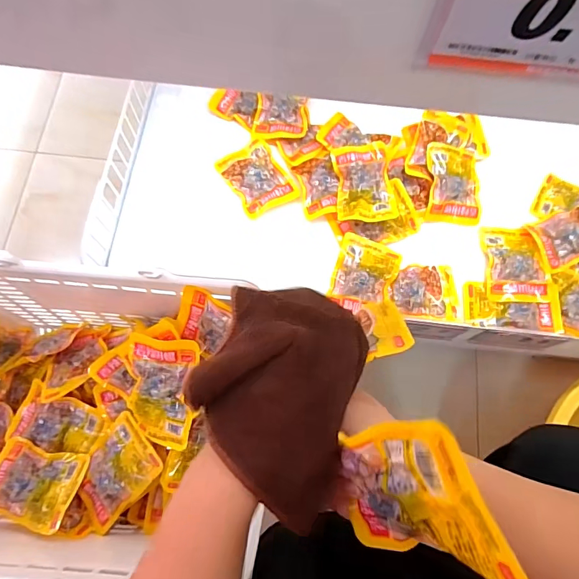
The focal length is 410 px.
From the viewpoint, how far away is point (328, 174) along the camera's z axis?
1.940 ft

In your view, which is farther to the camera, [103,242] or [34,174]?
[34,174]

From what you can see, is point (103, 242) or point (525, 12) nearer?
point (525, 12)

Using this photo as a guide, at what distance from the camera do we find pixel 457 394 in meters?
0.634

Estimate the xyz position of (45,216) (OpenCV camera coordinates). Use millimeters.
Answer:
(-405, -121, 687)

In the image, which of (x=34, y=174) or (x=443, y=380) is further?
(x=34, y=174)

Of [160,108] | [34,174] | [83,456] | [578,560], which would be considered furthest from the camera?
[34,174]

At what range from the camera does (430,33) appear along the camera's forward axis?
0.627ft

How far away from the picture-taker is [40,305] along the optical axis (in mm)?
547

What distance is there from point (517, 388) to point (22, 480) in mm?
672

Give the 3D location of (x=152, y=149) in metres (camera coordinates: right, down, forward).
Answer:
(-0.202, -0.208, 0.613)

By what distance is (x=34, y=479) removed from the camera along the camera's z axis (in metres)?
0.473

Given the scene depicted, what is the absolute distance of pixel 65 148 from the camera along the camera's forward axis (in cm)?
74.4

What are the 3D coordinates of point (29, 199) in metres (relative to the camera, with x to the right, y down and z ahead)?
(-0.432, -0.149, 0.689)

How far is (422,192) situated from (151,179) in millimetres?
393

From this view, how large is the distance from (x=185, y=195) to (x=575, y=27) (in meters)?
0.500

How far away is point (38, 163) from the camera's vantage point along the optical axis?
0.705 m

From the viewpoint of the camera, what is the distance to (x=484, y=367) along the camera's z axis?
641 millimetres

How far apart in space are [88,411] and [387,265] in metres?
0.423

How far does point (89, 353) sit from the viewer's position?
21.30 inches

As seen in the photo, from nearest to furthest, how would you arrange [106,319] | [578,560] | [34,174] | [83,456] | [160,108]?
[578,560], [83,456], [106,319], [160,108], [34,174]

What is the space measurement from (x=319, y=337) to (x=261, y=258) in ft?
1.185

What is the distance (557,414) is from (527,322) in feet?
0.382
